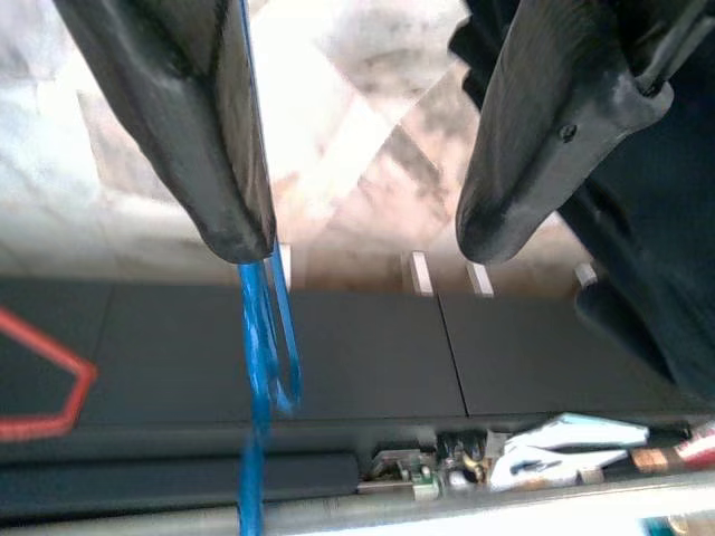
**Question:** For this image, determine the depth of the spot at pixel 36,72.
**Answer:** 816mm

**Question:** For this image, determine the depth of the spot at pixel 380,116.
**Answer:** 945mm

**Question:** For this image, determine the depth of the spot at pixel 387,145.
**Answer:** 1004mm

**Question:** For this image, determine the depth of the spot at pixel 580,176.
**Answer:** 68mm

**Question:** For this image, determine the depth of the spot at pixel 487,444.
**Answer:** 992mm

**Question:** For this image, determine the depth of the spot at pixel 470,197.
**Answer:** 92mm

